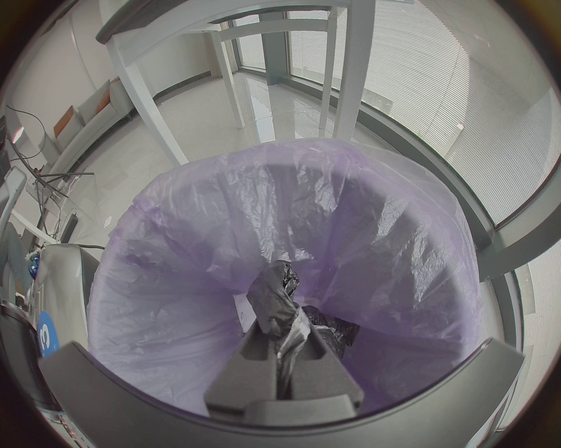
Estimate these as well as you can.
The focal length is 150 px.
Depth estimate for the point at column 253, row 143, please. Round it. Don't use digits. nineteen inches
